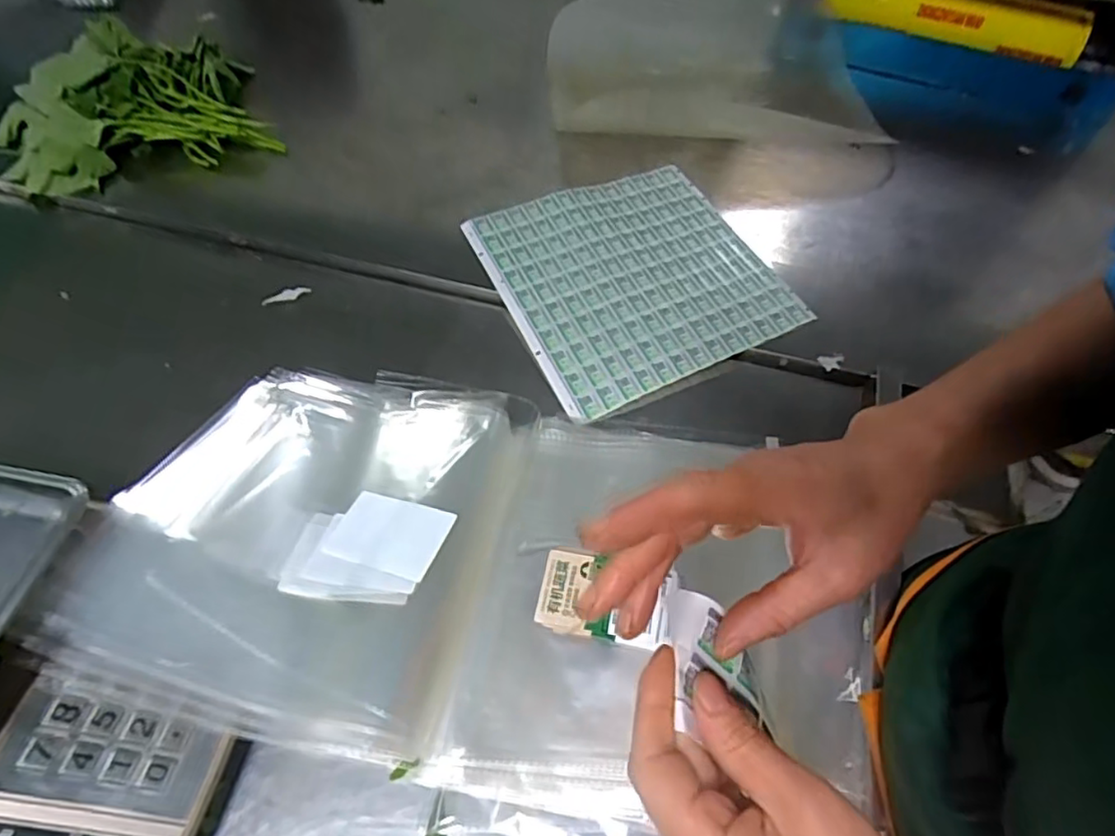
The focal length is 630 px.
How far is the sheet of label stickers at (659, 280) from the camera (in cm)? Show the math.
Edges: (462, 225), (813, 318)
True size ≈ 38.6 cm
Size in the image = √((813 - 462)² + (318 - 225)²) = 363 px
Depth = focal length × true size / size in the image = 630 × 38.6 / 363 = 67.0 cm
